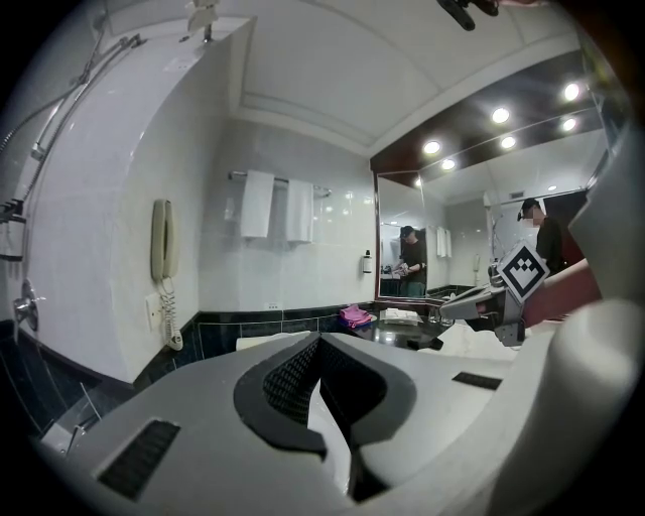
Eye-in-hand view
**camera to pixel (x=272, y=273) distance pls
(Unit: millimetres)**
Somewhere near 824 mm.

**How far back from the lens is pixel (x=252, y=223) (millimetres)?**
Roughly 697 mm.

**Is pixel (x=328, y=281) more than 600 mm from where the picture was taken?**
Yes.

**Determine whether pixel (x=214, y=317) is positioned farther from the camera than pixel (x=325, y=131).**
No.

